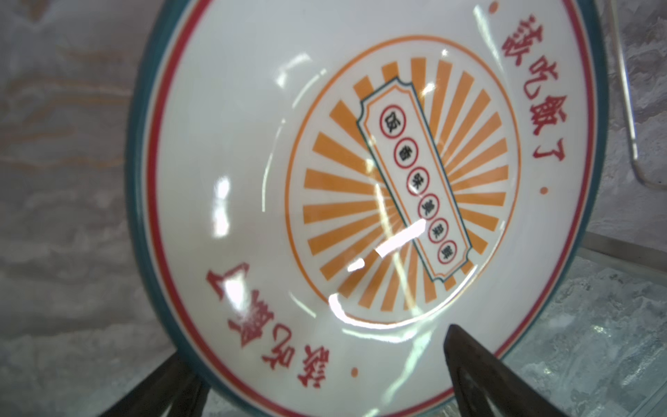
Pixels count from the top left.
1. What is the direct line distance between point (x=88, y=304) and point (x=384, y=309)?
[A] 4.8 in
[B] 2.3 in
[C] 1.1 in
A
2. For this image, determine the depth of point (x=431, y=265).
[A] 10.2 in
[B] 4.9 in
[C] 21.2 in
B
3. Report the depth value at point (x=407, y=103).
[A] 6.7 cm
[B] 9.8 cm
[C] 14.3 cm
B
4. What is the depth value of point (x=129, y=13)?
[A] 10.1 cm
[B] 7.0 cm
B
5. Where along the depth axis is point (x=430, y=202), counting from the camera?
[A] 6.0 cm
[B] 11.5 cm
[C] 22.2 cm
B
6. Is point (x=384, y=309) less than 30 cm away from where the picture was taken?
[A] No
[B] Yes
B
